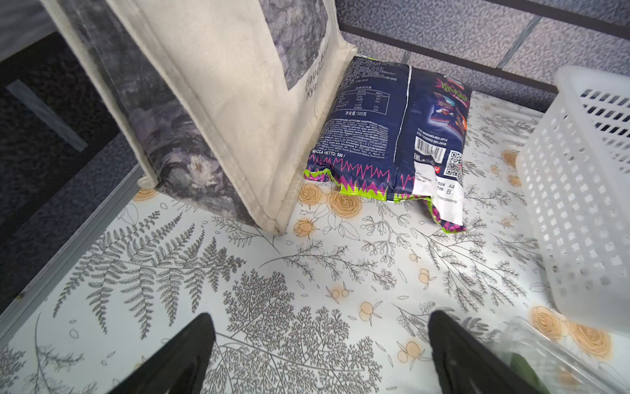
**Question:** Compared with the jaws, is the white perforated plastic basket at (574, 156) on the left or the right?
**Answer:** right

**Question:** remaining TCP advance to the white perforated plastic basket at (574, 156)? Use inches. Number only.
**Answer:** 5.5

